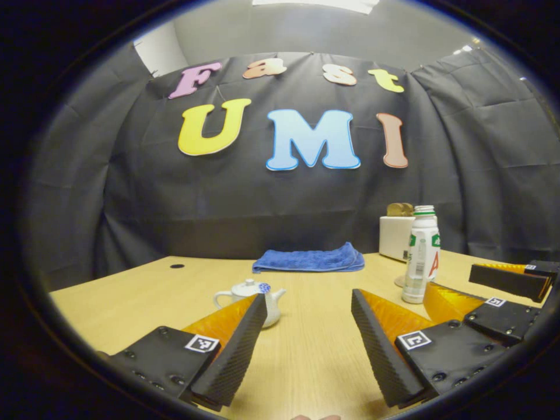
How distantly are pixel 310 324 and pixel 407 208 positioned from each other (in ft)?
1.785

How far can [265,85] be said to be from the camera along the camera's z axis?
762mm

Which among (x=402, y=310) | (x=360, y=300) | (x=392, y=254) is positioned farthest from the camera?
(x=392, y=254)

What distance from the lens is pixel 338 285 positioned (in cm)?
41.4

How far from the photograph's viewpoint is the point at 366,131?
0.719 m

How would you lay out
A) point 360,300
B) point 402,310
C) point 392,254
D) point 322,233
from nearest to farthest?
point 402,310
point 360,300
point 392,254
point 322,233

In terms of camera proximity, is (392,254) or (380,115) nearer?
(392,254)

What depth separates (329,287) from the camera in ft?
1.350

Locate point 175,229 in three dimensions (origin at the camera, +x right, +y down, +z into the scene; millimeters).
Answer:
(-474, 93, 739)

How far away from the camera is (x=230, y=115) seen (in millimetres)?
746

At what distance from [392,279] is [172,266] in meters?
0.743

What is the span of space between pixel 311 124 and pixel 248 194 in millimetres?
436

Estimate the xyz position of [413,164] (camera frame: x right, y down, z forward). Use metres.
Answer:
(0.630, -0.258, 0.703)

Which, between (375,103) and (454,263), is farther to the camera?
(375,103)

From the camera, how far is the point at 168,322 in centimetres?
23.2

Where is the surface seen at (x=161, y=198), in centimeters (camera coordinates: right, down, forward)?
(-54.9, -6.6, 73.0)

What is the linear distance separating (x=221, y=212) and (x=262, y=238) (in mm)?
200

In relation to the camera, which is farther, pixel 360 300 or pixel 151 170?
pixel 151 170

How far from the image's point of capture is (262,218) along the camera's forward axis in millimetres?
721

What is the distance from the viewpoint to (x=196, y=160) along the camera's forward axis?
733mm

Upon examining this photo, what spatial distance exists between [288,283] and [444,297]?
430mm

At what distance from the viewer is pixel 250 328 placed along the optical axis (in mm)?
90

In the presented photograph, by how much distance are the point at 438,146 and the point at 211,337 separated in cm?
112.1
